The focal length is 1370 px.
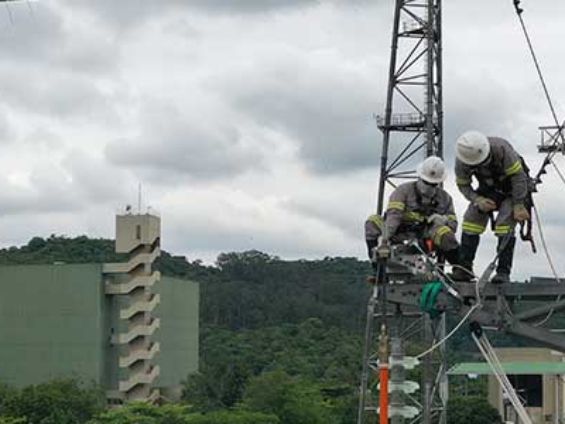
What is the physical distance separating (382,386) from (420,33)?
30.0 metres

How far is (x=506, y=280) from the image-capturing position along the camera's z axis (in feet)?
58.8

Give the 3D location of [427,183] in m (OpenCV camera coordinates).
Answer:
(2.04, -0.41, 19.40)

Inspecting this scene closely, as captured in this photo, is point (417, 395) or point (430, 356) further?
point (417, 395)

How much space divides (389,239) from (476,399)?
181 feet

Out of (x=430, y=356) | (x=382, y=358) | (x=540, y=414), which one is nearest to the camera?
(x=382, y=358)

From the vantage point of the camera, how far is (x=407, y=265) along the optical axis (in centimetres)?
1853

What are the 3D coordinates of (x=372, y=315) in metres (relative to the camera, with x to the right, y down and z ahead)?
(1.30, 1.51, 19.95)

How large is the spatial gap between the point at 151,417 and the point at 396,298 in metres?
54.9

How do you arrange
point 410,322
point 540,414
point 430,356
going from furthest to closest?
point 540,414 > point 410,322 > point 430,356

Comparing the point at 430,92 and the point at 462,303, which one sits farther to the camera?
the point at 430,92

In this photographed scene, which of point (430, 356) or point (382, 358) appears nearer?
point (382, 358)

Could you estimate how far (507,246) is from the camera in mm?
18001

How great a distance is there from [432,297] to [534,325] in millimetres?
1313

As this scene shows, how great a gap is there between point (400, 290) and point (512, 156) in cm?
233

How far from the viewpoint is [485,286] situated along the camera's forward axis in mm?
17784

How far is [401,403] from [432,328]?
4.23 meters

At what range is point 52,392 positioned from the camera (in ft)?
257

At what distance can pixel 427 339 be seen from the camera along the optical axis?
23313 millimetres

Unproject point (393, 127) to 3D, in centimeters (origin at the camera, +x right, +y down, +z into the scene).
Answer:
(359, -273, 4469)

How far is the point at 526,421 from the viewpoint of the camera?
1661 cm

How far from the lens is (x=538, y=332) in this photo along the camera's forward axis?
1709 centimetres

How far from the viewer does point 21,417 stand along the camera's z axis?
73.2 meters
